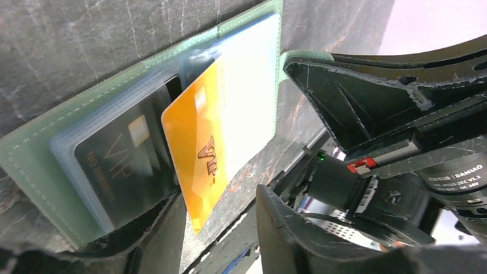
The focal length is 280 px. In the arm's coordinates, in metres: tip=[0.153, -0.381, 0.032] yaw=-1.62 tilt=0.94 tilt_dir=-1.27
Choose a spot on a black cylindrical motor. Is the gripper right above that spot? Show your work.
Black cylindrical motor: at (459, 181)
Where the gripper would land: (205, 184)
Gap right in the image ~ 0.109 m
Gap up in the image ~ -0.012 m
Image right, in the arm's axes = (cos(yaw), sin(yaw)) = (cos(-1.62), sin(-1.62)) = (-0.049, -0.999)
Image up, in the arm's axes = (-sin(yaw), cos(yaw)) = (0.999, -0.049)
Move = gap right * image right + gap up * image up = 0.109 * (-0.049, -0.999) + (-0.012) * (0.999, -0.049) = (-0.017, -0.108) m
Goal = tip + move = (0.153, -0.381) + (-0.017, -0.108) = (0.136, -0.489) m
Distance to move = sqrt((-0.017)**2 + (-0.108)**2) = 0.109 m
Lined up (within 0.02 m)? 0.109 >= 0.02, so no
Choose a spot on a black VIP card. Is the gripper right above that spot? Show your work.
Black VIP card: at (121, 155)
Where the gripper would land: (205, 184)
Gap right in the image ~ -0.041 m
Gap up in the image ~ 0.039 m
Image right, in the arm's axes = (cos(yaw), sin(yaw)) = (cos(-1.62), sin(-1.62)) = (-0.049, -0.999)
Image up, in the arm's axes = (-sin(yaw), cos(yaw)) = (0.999, -0.049)
Move = gap right * image right + gap up * image up = -0.041 * (-0.049, -0.999) + 0.039 * (0.999, -0.049) = (0.041, 0.039) m
Goal = tip + move = (0.153, -0.381) + (0.041, 0.039) = (0.194, -0.342) m
Distance to move = sqrt(0.041**2 + 0.039**2) = 0.057 m
Lined up (within 0.02 m)? 0.057 >= 0.02, so no
